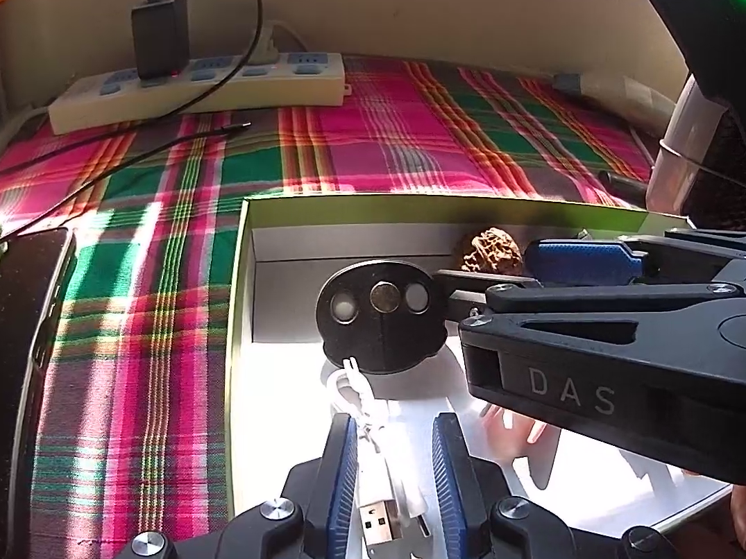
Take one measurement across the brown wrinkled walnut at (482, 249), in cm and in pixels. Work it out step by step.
True size ≈ 2.7 cm
Edges: (458, 247), (520, 253)
Apparent size = √((520 − 458)² + (253 − 247)²) = 62 px
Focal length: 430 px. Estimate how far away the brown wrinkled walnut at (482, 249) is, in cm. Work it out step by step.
Depth = focal length × true size ÷ apparent size = 430 × 2.7 ÷ 62 = 18.7 cm
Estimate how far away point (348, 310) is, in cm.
15.1
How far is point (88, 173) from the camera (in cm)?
21.8
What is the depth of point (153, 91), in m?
0.258
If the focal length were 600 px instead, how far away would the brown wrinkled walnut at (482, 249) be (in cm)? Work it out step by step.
Depth = focal length × true size ÷ apparent size = 600 × 2.7 ÷ 62 = 26.1 cm
